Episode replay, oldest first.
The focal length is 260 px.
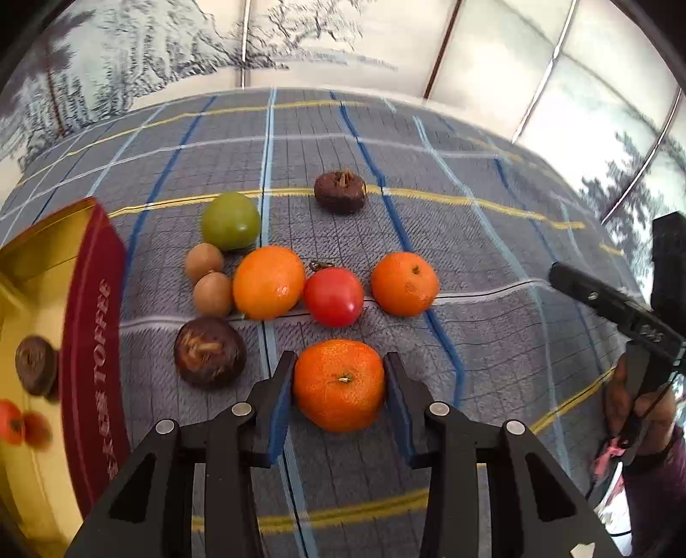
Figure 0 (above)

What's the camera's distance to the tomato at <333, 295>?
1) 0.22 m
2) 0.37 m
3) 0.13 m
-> 3
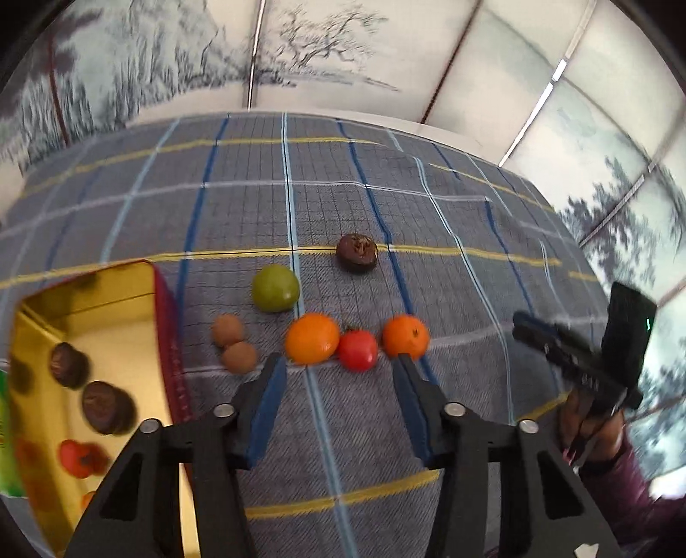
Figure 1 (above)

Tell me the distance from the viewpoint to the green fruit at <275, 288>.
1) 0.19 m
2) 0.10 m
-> 1
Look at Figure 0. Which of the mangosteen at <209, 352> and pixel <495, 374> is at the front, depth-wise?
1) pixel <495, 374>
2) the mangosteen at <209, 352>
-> 2
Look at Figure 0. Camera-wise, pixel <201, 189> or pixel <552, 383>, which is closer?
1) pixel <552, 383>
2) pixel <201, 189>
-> 1
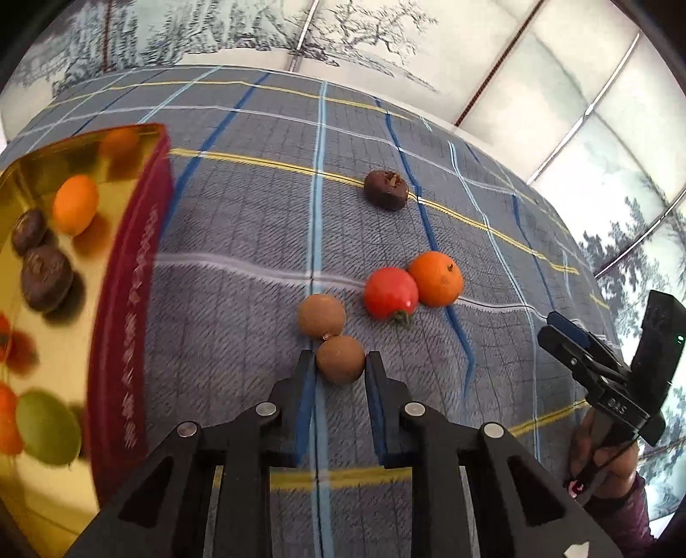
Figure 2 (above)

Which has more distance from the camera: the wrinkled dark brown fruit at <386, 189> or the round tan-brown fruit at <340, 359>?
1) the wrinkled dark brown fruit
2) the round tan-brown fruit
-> 1
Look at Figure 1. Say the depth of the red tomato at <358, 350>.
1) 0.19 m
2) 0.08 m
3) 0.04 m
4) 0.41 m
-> 1
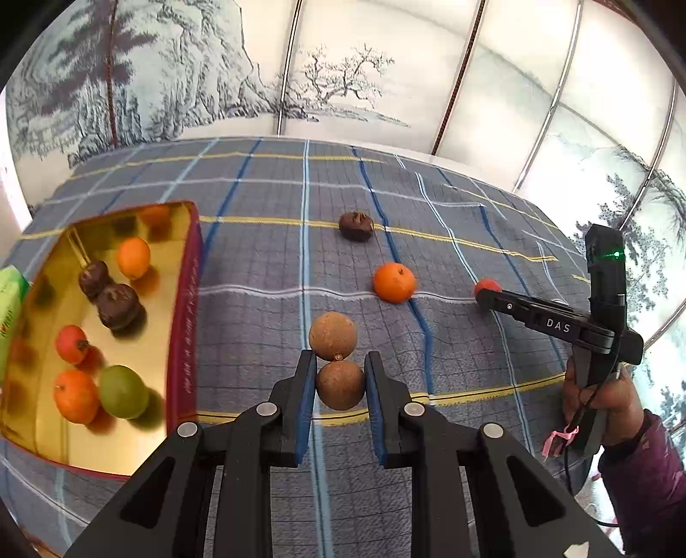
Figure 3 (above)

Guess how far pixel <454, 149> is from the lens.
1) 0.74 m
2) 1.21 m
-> 1
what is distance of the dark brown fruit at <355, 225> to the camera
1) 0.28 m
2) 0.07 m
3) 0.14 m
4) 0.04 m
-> 1
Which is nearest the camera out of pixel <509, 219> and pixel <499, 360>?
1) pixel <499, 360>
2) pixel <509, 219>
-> 1
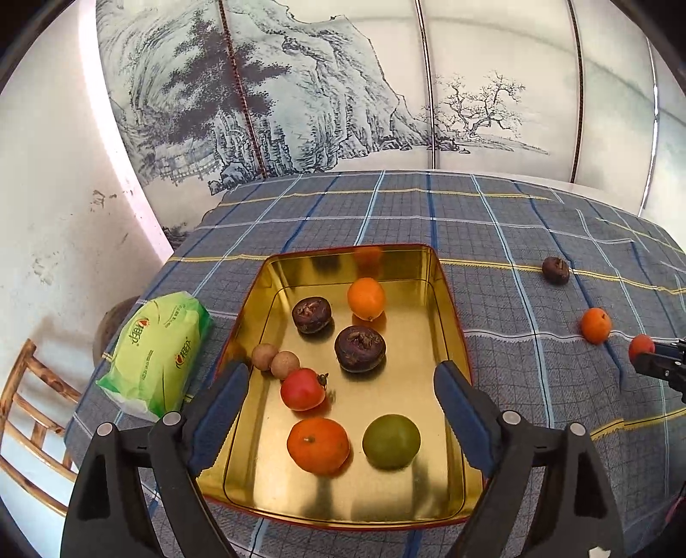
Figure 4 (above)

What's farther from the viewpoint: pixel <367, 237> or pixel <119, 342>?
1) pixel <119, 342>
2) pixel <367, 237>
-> 2
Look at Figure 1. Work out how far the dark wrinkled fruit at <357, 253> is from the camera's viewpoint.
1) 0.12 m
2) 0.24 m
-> 2
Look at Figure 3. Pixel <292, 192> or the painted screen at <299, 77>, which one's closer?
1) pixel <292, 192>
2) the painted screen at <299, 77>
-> 1
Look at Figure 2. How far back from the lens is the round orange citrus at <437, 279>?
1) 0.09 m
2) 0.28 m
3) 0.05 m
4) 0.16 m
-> 4
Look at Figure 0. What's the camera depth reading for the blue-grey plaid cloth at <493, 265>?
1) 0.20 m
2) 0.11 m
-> 1
